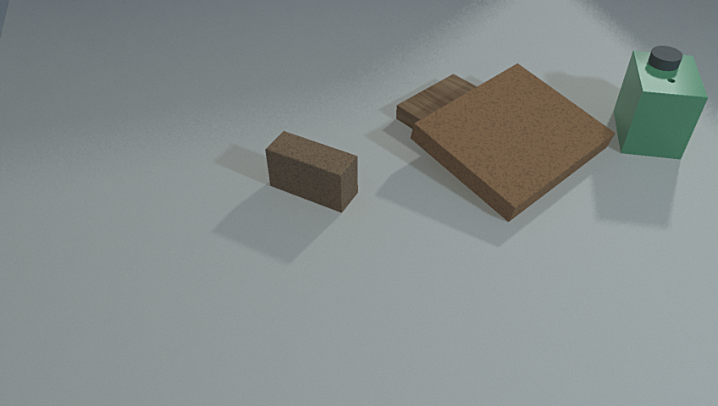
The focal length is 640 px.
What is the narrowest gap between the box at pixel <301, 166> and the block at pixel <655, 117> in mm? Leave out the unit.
263
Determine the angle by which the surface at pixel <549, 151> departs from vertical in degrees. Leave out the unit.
80
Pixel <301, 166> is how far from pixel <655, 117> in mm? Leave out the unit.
331
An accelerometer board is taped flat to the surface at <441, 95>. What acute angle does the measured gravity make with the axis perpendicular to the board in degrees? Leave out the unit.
0
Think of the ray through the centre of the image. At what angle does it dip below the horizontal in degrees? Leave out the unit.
44
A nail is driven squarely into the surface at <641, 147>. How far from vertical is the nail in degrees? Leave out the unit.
90
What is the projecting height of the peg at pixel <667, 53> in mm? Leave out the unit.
11
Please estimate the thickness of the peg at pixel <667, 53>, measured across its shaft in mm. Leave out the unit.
28
